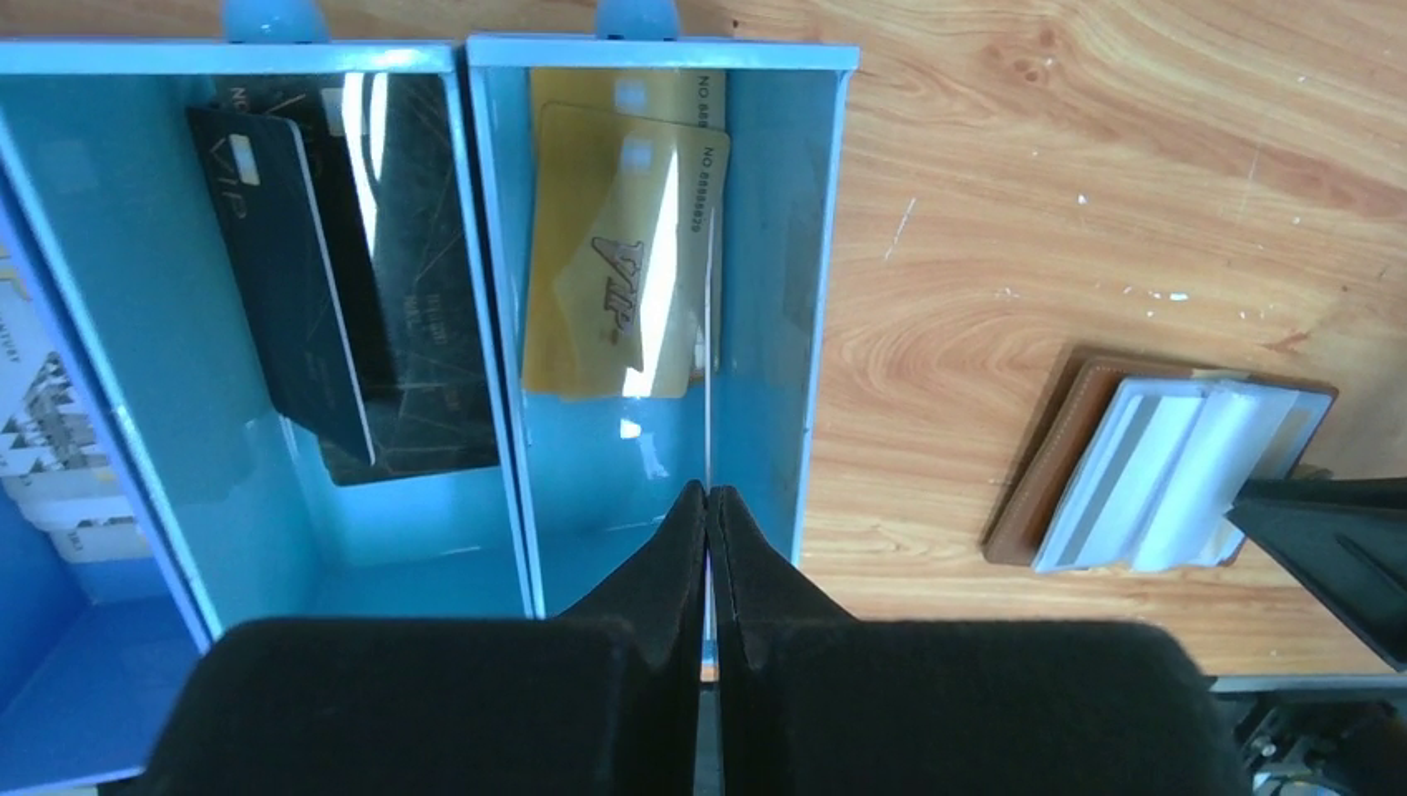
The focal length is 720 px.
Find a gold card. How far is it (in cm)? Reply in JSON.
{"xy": [632, 169], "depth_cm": 20.4}
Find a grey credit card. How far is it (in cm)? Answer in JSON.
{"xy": [251, 145], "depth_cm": 16.2}
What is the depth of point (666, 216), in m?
0.212
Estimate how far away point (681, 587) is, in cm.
8.8
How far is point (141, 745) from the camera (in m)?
0.181
